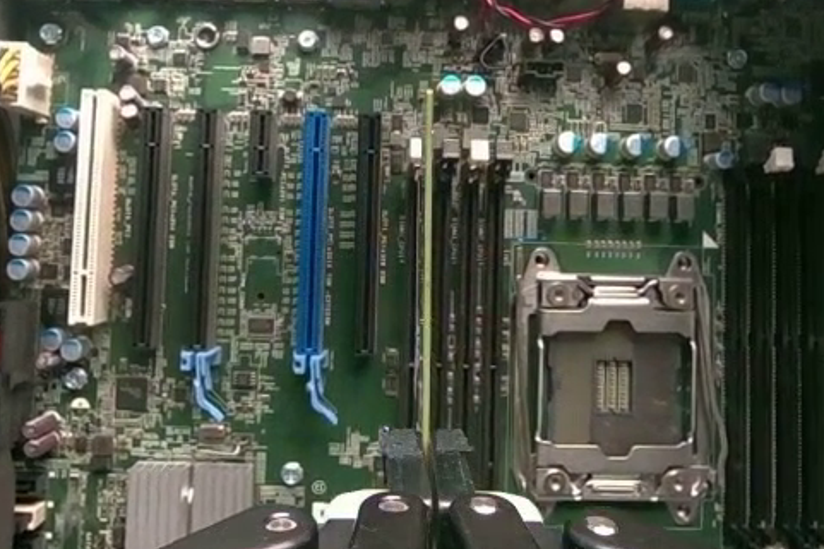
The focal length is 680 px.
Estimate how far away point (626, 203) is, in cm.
25.8
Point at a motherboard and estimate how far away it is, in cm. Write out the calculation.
Pixel: (314, 229)
Edges: (25, 289), (811, 261)
Span in the image = sqrt((811 - 25)**2 + (289 - 261)**2) = 786 px
True span ~ 30.3 cm
Distance = focal length * true span / span in the image = 680 * 30.3 / 786 = 26.2 cm
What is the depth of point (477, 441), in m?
0.253
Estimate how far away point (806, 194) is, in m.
0.262
